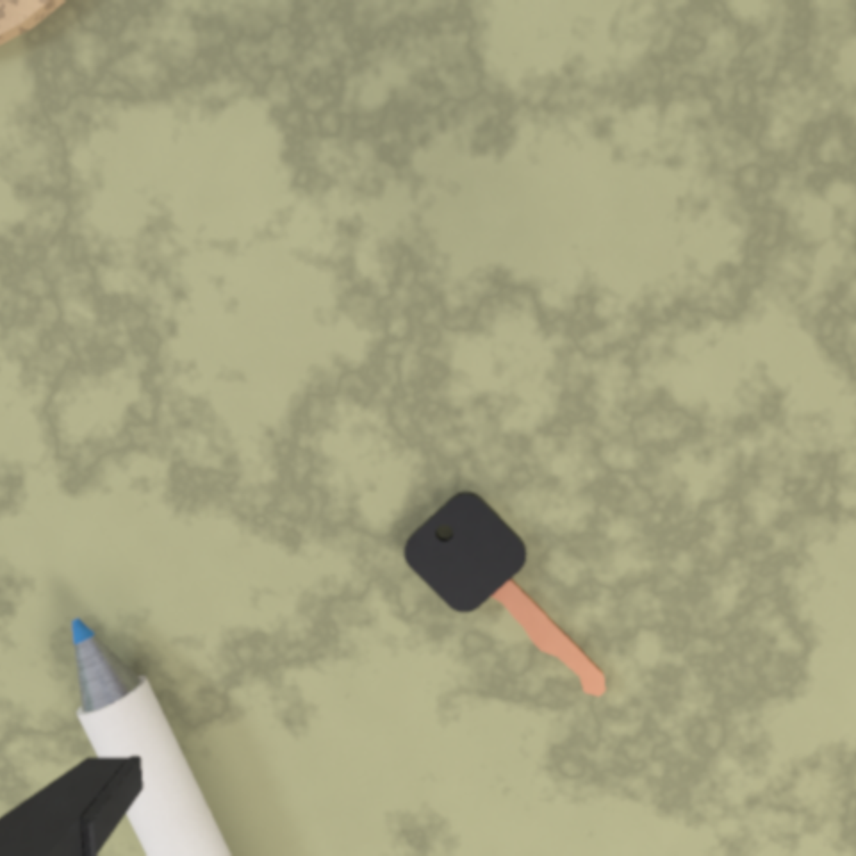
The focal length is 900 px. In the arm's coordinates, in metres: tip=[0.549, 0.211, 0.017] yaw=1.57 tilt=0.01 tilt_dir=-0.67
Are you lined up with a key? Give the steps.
Key: pixel (489, 573)
Going straight down, the gripper lands at: (507, 597)
Offset right in the image ~ -0.004 m
Offset up in the image ~ 0.005 m
Image right, in the arm's axes = (cos(yaw), sin(yaw)) = (cos(1.57), sin(1.57)) = (0.001, 1.000)
Image up, in the arm's axes = (-sin(yaw), cos(yaw)) = (-1.000, 0.001)
Move = offset right * image right + offset up * image up = -0.004 * (0.001, 1.000) + 0.005 * (-1.000, 0.001) = (-0.005, -0.004) m
Target = tip + move = (0.549, 0.211) + (-0.005, -0.004) = (0.544, 0.207) m
Length of the move = sqrt((-0.005)**2 + (-0.004)**2) = 0.006 m
Lined up (within 0.02 m)? 0.006 < 0.02, so yes
